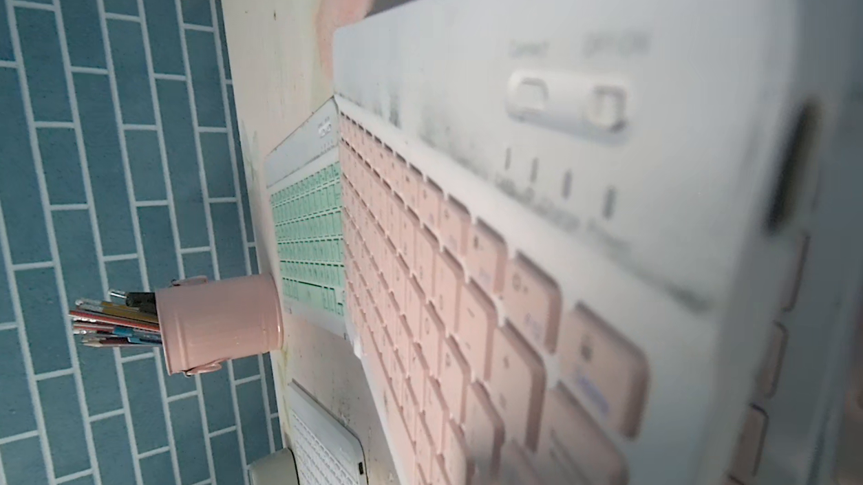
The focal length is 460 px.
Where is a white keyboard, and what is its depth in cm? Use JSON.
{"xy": [325, 446], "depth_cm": 43.1}
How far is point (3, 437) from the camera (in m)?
0.54
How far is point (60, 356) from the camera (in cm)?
56.4
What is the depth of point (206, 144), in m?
0.64
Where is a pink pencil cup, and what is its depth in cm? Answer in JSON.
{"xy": [220, 319], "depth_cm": 50.8}
